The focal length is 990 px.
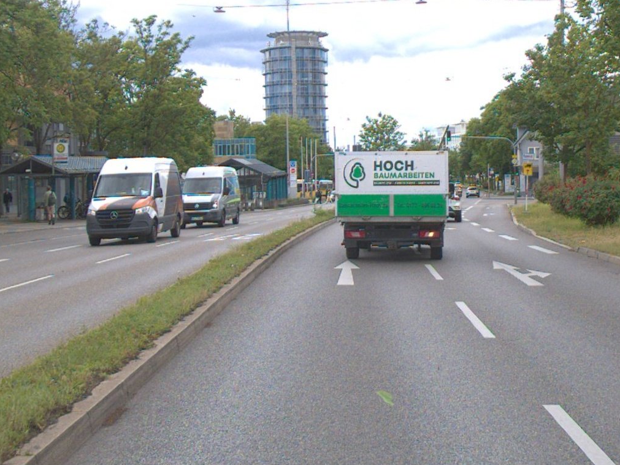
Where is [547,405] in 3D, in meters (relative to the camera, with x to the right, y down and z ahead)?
(1.66, 1.15, 6.91)

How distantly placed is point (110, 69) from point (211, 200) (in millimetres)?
40417

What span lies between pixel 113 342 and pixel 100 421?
238 cm

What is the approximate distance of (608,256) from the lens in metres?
19.5

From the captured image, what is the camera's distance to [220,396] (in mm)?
7269

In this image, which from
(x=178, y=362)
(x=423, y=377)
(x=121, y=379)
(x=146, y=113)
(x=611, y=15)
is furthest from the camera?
(x=146, y=113)

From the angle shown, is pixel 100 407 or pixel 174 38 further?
pixel 174 38

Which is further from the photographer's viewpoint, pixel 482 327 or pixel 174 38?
pixel 174 38

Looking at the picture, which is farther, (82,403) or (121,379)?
(121,379)

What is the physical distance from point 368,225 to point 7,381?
12.3 metres

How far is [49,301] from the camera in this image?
550 inches

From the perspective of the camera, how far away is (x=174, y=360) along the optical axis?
28.4ft

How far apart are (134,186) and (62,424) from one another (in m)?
27.1

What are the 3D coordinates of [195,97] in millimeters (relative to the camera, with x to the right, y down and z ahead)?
(-8449, -9487, 73188)

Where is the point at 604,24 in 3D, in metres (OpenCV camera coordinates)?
(6.48, -4.36, 21.31)

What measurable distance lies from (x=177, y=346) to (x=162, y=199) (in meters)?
22.8

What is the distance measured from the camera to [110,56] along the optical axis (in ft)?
263

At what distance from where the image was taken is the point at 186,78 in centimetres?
7509

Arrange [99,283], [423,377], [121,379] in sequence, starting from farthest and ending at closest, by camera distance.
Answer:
[99,283] > [423,377] > [121,379]

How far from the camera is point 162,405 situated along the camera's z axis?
6.98 metres

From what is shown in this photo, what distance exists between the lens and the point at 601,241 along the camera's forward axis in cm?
2428

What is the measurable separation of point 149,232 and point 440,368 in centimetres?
2290

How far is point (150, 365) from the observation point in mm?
7783
